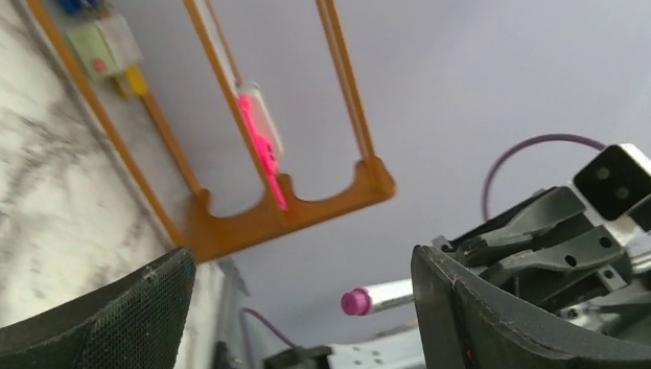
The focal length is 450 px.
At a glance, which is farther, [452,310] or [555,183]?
[555,183]

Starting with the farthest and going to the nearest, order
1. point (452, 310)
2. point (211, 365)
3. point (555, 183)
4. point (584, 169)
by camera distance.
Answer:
point (555, 183), point (211, 365), point (584, 169), point (452, 310)

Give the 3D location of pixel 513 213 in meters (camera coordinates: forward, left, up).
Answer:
(0.299, -0.125, -0.019)

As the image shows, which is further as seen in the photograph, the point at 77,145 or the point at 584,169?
the point at 77,145

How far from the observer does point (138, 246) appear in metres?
0.514

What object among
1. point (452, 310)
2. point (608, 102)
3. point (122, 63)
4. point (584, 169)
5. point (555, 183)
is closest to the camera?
point (452, 310)

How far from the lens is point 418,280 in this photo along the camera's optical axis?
0.138 metres

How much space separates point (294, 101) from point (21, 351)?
70.1cm

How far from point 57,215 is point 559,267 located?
0.384m

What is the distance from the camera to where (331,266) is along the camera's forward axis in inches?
34.67

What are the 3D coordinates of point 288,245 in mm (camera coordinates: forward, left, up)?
(852, 69, -114)

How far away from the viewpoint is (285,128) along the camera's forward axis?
0.761m

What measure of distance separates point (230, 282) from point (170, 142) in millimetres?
271

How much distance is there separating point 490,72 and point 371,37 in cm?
21.2

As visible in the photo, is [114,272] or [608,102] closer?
[114,272]

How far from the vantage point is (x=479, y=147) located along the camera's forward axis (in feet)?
2.661

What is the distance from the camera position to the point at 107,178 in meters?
0.494

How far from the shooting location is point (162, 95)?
0.693 meters

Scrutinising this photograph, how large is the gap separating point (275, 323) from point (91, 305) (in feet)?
2.857

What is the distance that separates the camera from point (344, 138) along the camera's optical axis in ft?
2.560

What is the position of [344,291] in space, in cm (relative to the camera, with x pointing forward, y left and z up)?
(90.6, -3.8, -21.4)

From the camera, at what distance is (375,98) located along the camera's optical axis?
2.490 ft

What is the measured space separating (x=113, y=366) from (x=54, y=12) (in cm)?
51.3
